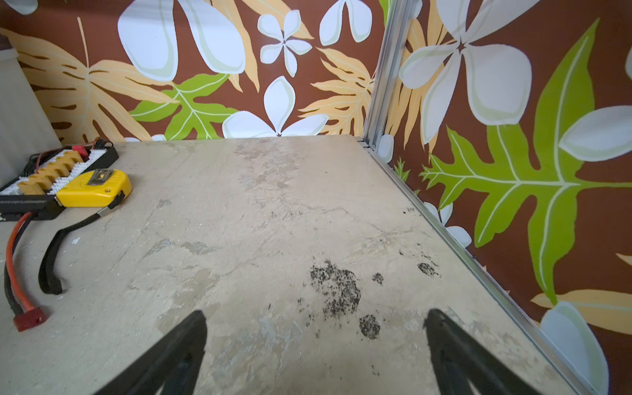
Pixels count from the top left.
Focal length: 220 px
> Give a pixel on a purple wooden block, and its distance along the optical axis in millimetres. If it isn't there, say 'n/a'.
n/a
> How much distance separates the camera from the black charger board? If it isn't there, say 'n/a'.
278 mm
